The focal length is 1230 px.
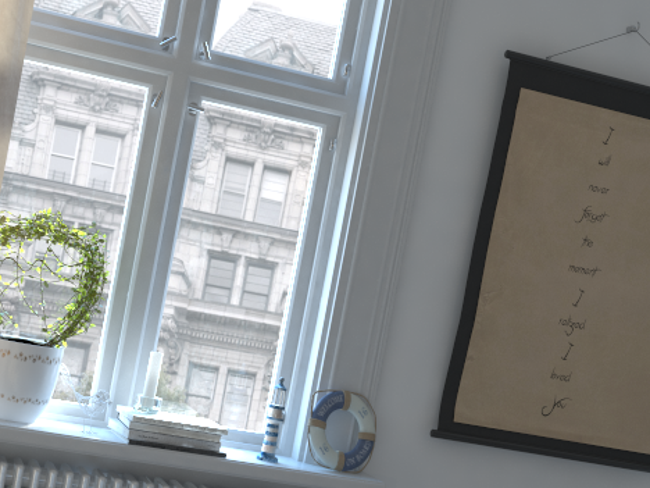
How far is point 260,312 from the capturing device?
358cm

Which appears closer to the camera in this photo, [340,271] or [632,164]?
[340,271]

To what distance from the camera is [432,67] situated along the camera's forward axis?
141 inches

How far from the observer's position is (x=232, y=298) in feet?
11.7

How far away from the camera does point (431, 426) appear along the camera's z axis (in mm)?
3617

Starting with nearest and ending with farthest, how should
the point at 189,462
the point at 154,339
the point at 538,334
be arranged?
the point at 189,462 → the point at 154,339 → the point at 538,334

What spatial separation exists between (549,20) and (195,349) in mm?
1417

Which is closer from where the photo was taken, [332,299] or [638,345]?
[332,299]

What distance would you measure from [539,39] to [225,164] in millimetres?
997

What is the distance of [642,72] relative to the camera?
12.6ft

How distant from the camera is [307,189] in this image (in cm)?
363

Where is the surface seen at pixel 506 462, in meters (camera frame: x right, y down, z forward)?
(0.54, 0.65, 3.70)

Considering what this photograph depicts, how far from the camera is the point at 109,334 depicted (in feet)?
11.2

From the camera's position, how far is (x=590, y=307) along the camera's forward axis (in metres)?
3.73

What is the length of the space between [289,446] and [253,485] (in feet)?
0.57

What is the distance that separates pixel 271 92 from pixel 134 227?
55cm

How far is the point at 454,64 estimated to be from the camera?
11.9 ft

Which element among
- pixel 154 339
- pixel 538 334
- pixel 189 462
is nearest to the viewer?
pixel 189 462

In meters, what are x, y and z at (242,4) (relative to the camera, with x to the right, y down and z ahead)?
(-0.24, -0.68, 3.56)

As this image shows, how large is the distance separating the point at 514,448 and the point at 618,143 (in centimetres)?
95

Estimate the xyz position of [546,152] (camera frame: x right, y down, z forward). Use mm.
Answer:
(643, -263, 3679)

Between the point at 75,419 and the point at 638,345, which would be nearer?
the point at 75,419

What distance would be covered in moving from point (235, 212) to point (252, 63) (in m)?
0.42
